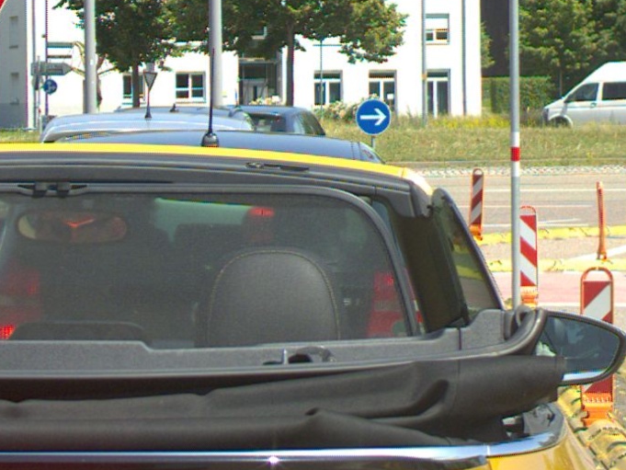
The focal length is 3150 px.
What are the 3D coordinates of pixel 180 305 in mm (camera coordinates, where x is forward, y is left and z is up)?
(4652, 196, -103)

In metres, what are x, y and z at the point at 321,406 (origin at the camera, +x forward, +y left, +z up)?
(3.85, -0.01, -0.21)

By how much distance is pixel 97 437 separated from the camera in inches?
145

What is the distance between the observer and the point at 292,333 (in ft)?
15.2

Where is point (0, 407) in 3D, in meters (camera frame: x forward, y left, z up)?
(3.82, 0.38, -0.21)

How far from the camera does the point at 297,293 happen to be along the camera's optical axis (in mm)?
4640

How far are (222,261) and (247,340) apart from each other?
13 centimetres

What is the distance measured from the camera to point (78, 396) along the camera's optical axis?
3828 millimetres

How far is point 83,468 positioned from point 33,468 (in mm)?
60

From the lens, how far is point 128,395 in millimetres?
3826

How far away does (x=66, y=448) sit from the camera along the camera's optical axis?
361 cm

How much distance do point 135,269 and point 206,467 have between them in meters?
1.02

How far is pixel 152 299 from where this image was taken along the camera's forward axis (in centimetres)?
464

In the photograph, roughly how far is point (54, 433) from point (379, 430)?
1.27 ft

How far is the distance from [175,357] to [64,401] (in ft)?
2.67

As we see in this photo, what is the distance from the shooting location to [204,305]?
466 centimetres

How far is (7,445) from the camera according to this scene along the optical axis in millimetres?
3686
